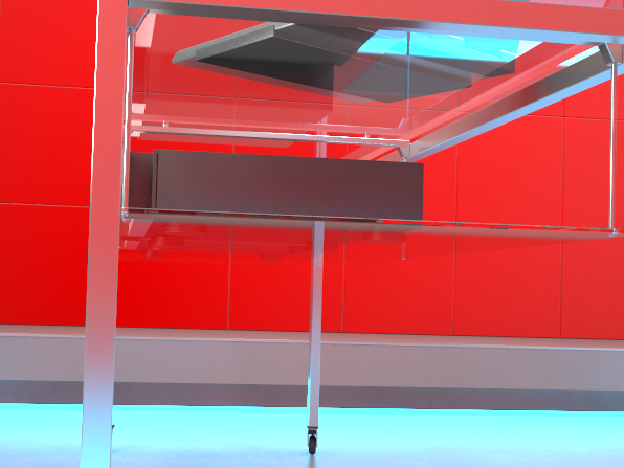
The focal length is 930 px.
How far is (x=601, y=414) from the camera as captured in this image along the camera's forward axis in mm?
3529

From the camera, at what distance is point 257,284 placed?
13.0 feet

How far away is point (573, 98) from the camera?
4.32m

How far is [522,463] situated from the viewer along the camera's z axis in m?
2.37

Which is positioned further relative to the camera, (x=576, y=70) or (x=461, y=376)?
(x=461, y=376)

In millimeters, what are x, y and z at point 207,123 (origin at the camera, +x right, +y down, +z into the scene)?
(-173, -184, 1533)

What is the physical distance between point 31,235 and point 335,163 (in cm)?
290

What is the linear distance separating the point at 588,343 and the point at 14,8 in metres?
2.71

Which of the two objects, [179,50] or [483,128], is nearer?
[179,50]

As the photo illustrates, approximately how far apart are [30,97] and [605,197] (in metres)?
2.58

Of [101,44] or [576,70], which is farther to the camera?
[576,70]

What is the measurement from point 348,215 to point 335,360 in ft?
6.94

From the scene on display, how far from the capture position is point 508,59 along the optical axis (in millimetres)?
1099

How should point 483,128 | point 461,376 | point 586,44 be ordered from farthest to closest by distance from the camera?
point 461,376 → point 483,128 → point 586,44

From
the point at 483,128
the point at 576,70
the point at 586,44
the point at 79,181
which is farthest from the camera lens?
the point at 79,181

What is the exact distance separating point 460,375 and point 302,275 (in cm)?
96

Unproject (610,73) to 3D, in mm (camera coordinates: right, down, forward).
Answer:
(316, -170, 1017)

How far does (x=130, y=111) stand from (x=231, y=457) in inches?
61.6

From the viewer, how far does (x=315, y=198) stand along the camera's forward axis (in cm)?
113

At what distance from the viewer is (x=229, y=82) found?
1236mm

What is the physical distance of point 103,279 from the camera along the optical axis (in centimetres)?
76

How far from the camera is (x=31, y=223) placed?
3777 mm

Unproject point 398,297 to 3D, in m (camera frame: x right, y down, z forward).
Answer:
(0.38, 0.28, 4.09)
